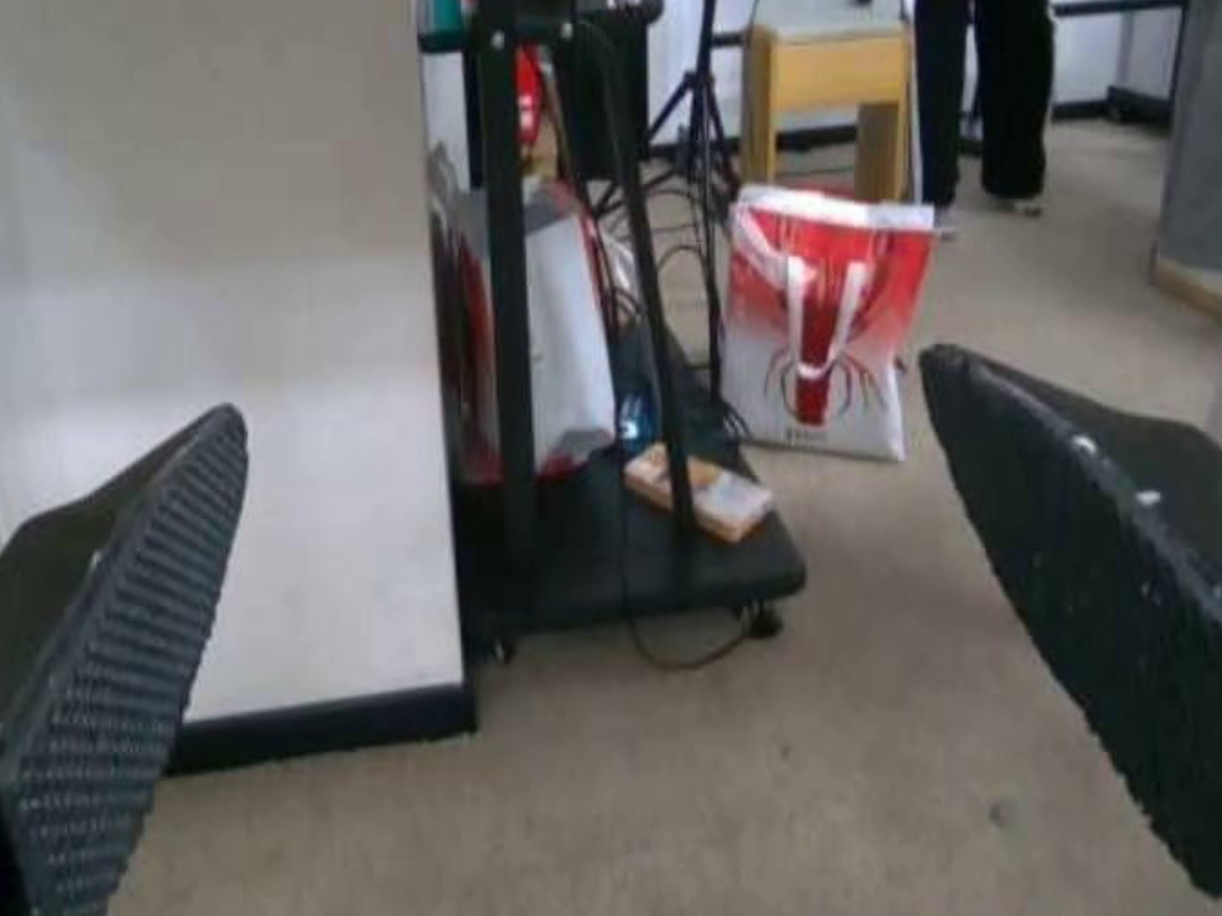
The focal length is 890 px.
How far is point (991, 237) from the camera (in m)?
2.239
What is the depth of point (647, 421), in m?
1.367
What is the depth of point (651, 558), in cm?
112.2
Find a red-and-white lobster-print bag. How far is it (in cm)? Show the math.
Location: (829, 268)
Edge pixels: (727, 309), (907, 333)
Apparent size = sqrt((907 - 727)**2 + (333 - 309)**2) = 182 px
Actual size ~ 26.9 cm
Depth = focal length * actual size / apparent size = 890 * 26.9 / 182 = 131.5 cm
